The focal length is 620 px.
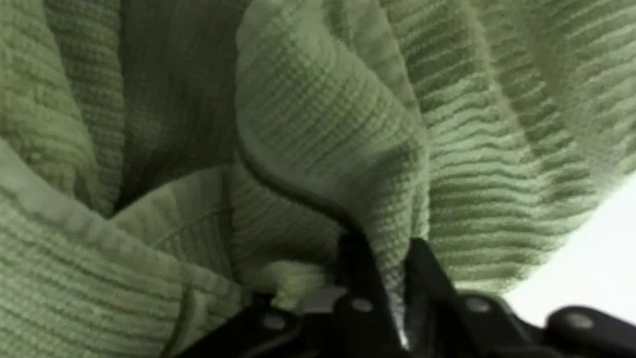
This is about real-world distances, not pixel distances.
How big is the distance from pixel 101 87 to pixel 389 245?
0.268ft

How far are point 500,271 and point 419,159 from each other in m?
0.05

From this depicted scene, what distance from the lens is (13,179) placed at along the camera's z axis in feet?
0.37

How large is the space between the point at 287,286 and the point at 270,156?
0.03 m

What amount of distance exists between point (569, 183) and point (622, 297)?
0.08 meters

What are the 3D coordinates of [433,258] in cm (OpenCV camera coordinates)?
(2.8, 2.0, 15.6)

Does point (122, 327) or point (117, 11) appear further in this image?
point (117, 11)

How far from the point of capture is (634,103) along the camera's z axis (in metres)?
0.17

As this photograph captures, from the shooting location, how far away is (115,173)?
0.500 feet

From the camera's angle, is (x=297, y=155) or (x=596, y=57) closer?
(x=297, y=155)

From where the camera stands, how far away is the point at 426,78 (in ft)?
0.55

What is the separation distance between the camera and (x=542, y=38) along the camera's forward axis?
0.582 feet

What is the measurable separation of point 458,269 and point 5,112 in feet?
0.42

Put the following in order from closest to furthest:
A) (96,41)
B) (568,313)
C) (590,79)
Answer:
(568,313)
(96,41)
(590,79)

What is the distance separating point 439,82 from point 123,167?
8.5cm

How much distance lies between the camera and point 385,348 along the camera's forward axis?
106 mm

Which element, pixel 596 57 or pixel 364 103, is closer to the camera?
pixel 364 103

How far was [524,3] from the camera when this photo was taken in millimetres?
179

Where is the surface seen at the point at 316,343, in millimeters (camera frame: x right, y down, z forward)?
(0, 33, 123)

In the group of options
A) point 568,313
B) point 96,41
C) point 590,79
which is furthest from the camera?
point 590,79

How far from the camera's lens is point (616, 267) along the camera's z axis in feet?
0.73

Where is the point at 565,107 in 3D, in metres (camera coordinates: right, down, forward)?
(0.066, -0.019, 0.173)

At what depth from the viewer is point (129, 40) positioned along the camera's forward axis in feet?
0.53
